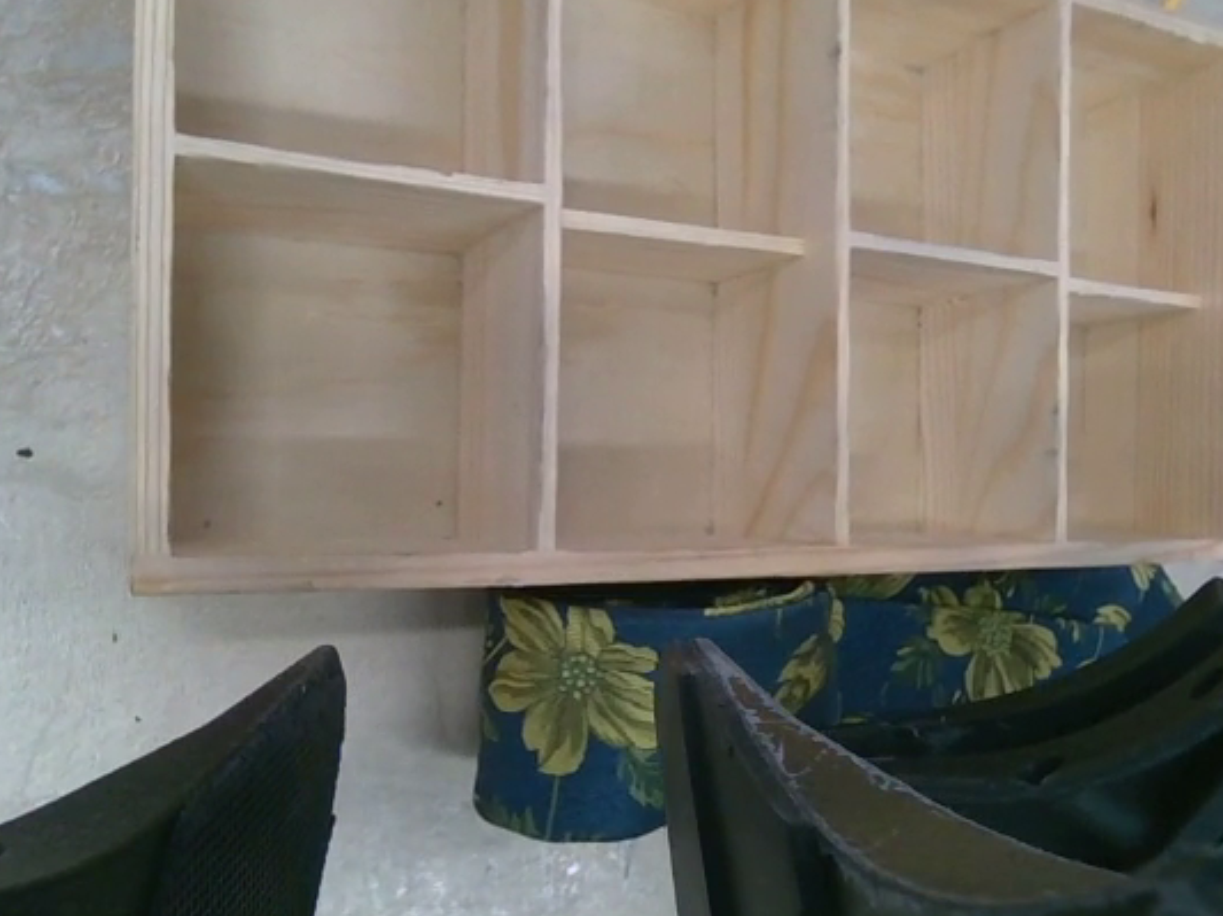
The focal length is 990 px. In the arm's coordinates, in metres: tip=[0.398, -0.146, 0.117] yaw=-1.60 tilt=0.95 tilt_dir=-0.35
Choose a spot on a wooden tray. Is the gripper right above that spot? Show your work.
Wooden tray: at (691, 246)
Where the gripper would land: (366, 616)
Gap right in the image ≈ 0.069 m
Gap up in the image ≈ 0.089 m
Image right, in the arm's axes = (cos(yaw), sin(yaw)) = (cos(-1.60), sin(-1.60)) = (-0.029, -1.000)
Image up, in the arm's axes = (-sin(yaw), cos(yaw)) = (1.000, -0.029)
Move = gap right × image right + gap up × image up = 0.069 × (-0.029, -1.000) + 0.089 × (1.000, -0.029) = (0.087, -0.072) m
Target = tip + move = (0.398, -0.146) + (0.087, -0.072) = (0.485, -0.218) m
Distance to move = √(0.087² + (-0.072)²) = 0.113 m
Lined up (within 0.02 m)? 0.113 ≥ 0.02, so no
